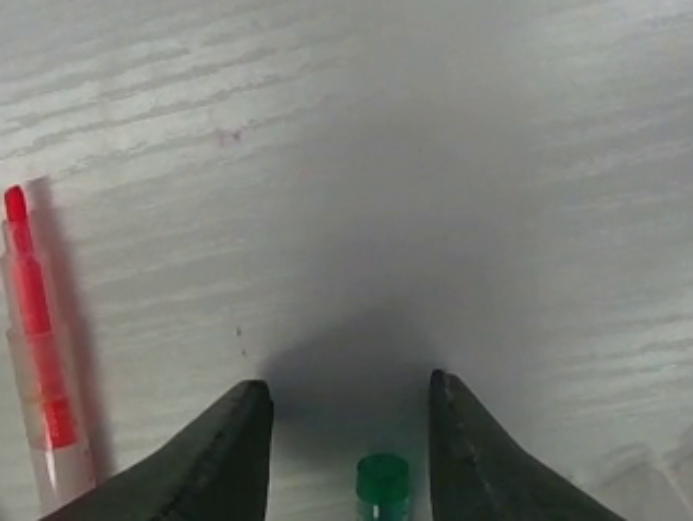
How far does the camera sit from the spot at pixel (385, 341) in inches? Answer in JSON.
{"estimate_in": 5.7}
If you measured straight from the spot at pixel (594, 491) to the spot at pixel (494, 291) with a ruler, what would you get in inches? Answer in JSON.
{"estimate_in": 1.6}
Tell me the distance from the viewpoint to the spot at pixel (433, 435). [inches] Answer in JSON.
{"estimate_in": 5.1}
How far off is the spot at pixel (520, 196) from the spot at pixel (385, 341) in inches? Answer in JSON.
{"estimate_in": 1.3}
What's the camera's distance to the spot at pixel (413, 515) in inches? Answer in JSON.
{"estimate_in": 6.0}
How far apart are the spot at pixel (366, 14) and the spot at pixel (433, 435) in real space, point to point in inches? Answer in JSON.
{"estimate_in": 2.6}
